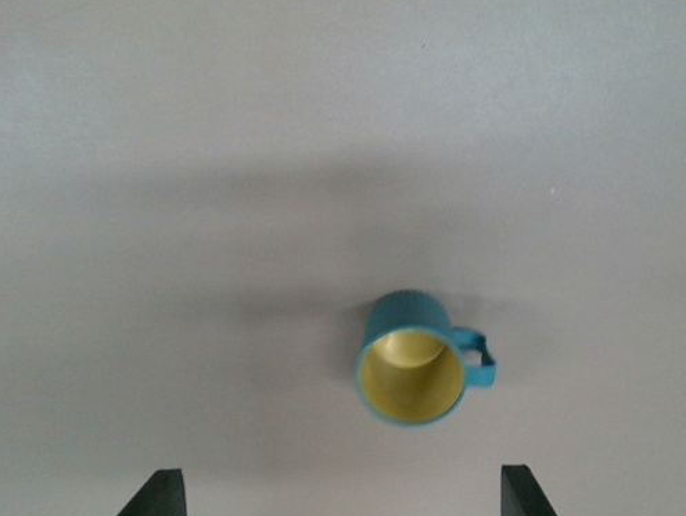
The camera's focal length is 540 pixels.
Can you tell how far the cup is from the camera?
0.481 m

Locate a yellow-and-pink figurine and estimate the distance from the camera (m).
This photo doesn't show any yellow-and-pink figurine.

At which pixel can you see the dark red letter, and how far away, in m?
I can't find the dark red letter in this picture.

